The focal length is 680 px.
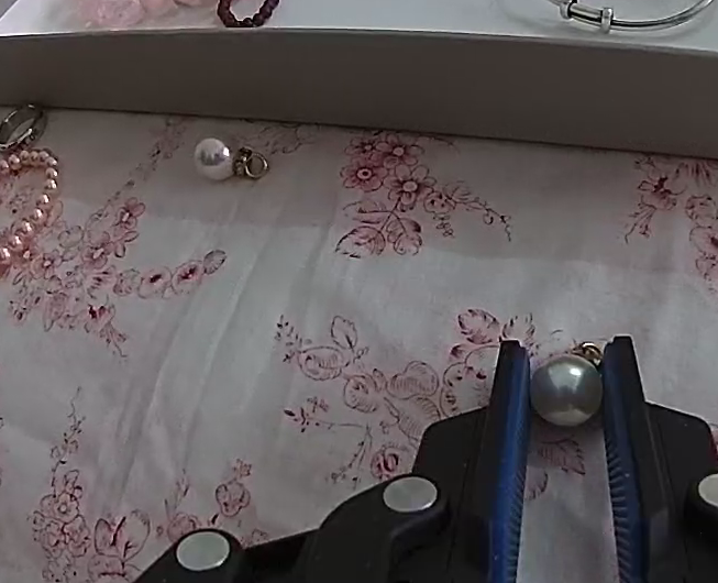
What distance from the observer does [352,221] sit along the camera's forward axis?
163 millimetres

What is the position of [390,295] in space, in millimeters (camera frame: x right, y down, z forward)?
(7, 1, 149)

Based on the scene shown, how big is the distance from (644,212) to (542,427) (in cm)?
5.6

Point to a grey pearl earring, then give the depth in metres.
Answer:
(565,391), 0.119 metres

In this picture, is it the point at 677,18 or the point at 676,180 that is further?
the point at 677,18

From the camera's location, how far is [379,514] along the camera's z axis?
7.6cm

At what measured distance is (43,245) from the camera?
19.0cm

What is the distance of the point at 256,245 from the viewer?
167 millimetres

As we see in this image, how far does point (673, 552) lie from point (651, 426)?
0.91 inches

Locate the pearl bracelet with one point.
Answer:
[2, 229]

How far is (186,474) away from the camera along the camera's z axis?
140 millimetres

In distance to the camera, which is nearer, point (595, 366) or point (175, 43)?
point (595, 366)

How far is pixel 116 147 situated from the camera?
20.5cm

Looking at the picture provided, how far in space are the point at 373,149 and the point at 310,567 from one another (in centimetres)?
12.4

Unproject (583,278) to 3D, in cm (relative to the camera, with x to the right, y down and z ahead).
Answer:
(4.7, -0.2, 13.8)

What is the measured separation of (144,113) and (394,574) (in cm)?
18.0

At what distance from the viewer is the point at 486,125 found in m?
0.159

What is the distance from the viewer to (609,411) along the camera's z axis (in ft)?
0.313

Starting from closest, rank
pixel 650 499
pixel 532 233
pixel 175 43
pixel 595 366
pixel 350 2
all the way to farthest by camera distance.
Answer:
pixel 650 499
pixel 595 366
pixel 532 233
pixel 175 43
pixel 350 2
